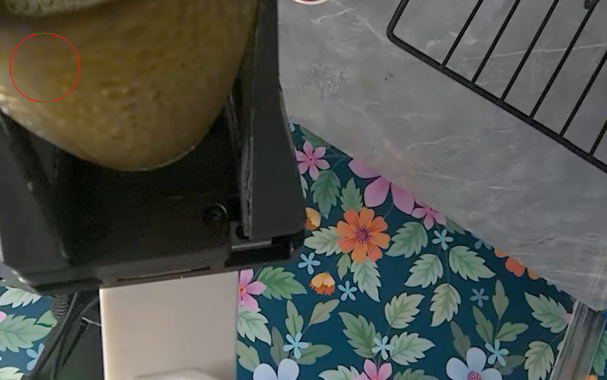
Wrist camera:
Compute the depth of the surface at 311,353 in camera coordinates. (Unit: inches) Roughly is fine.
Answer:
29 inches
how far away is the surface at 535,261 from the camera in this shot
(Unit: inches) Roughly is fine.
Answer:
30 inches
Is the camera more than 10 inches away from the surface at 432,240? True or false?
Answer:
true
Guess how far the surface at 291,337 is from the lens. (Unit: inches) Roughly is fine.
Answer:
29 inches
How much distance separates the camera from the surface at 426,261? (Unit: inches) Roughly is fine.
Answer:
33 inches
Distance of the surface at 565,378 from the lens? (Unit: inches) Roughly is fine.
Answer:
31 inches
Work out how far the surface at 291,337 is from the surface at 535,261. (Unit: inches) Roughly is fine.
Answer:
15 inches
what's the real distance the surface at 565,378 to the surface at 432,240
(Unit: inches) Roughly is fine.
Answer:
11 inches
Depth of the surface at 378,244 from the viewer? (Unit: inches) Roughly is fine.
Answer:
32 inches
